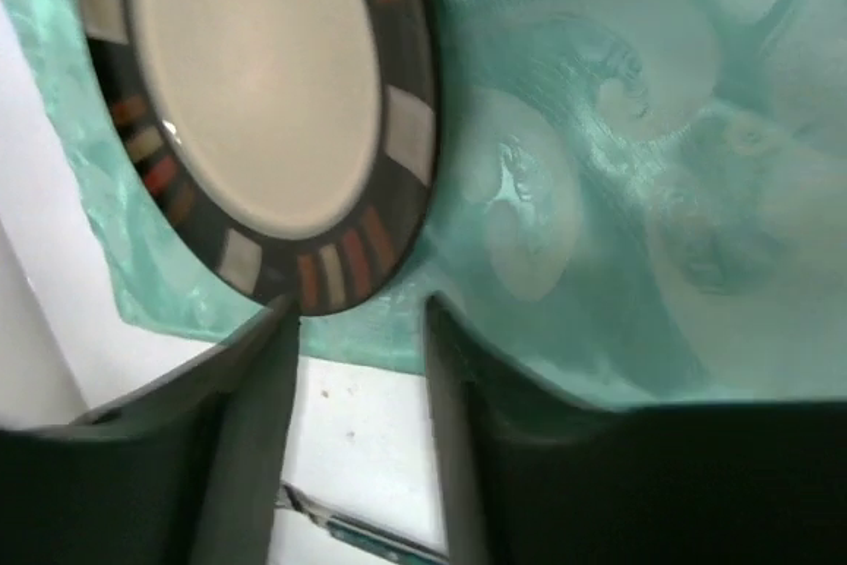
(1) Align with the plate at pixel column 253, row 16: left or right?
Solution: My answer: left.
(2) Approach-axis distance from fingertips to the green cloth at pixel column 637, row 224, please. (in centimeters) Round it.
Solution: That'd be 2cm.
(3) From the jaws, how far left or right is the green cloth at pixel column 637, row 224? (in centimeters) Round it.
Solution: It comes to 8cm to the right.
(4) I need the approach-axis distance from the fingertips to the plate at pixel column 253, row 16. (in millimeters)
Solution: Still 137mm.
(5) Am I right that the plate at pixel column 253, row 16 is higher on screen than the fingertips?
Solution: Yes.
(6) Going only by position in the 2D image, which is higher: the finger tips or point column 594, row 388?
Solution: The finger tips are higher in the 2D image.
